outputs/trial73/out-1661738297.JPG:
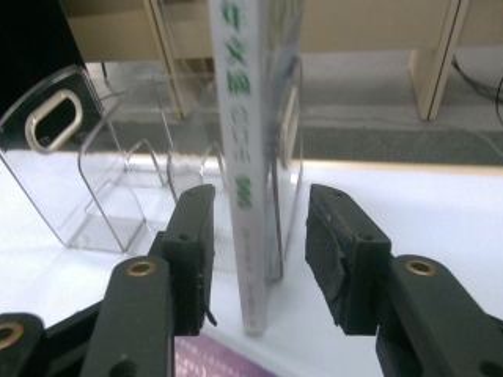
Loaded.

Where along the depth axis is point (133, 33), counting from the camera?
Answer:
Roughly 1.56 meters
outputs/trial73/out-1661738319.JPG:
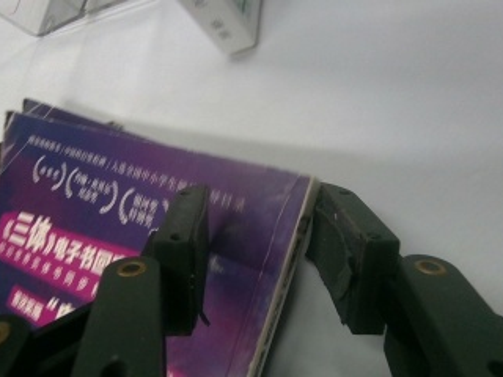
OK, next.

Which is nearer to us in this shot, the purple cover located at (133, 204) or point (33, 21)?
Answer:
The purple cover located at (133, 204)
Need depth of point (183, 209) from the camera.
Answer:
Roughly 0.08 meters
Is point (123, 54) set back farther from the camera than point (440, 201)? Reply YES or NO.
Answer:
YES
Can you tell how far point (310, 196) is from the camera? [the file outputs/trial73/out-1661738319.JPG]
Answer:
Roughly 0.09 meters
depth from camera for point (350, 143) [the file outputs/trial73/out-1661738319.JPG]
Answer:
Roughly 0.12 meters
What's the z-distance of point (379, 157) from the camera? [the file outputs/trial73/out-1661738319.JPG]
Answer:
Roughly 0.11 meters
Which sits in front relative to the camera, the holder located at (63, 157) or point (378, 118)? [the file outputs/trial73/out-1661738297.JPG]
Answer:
The holder located at (63, 157)
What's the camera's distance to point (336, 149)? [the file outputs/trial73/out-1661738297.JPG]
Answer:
Roughly 1.50 meters
